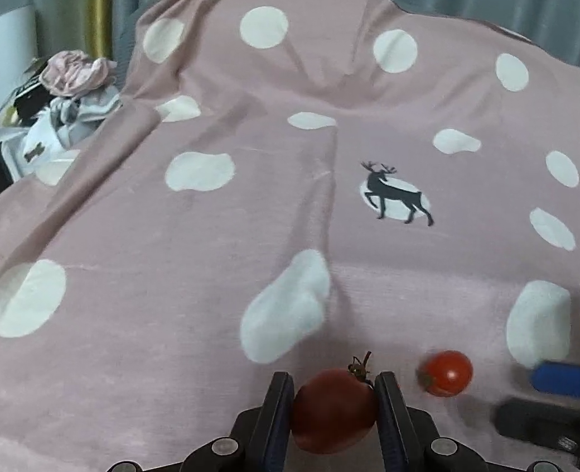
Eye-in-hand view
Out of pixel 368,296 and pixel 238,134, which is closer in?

Pixel 368,296

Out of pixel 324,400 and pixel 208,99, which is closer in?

Pixel 324,400

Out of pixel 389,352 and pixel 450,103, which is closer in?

Pixel 389,352

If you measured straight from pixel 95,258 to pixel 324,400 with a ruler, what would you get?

20.9 cm

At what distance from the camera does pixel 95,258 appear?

22.8 cm

